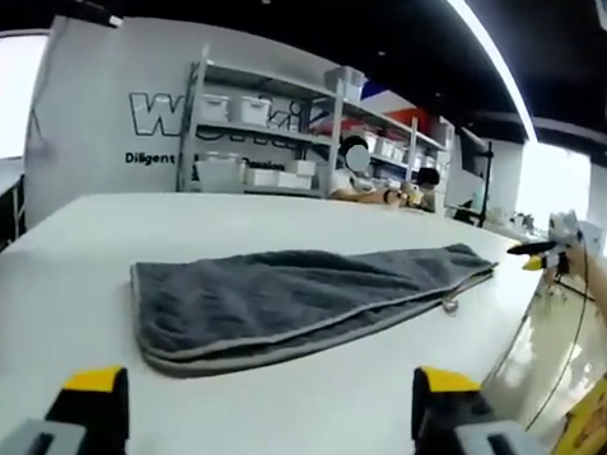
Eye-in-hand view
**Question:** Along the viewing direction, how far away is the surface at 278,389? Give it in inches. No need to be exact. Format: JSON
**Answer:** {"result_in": 6}

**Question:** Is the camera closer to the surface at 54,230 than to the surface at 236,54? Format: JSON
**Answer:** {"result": true}

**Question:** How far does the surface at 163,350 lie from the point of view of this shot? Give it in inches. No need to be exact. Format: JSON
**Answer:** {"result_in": 6}

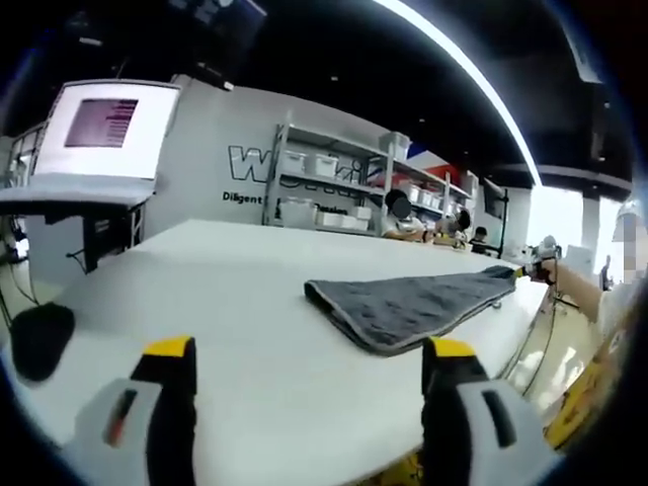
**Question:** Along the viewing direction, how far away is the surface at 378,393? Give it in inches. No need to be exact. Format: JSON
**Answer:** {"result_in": 5}

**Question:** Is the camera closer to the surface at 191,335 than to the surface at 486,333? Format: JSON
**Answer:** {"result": true}

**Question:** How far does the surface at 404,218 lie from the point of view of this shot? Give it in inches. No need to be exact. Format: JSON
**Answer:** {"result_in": 76}

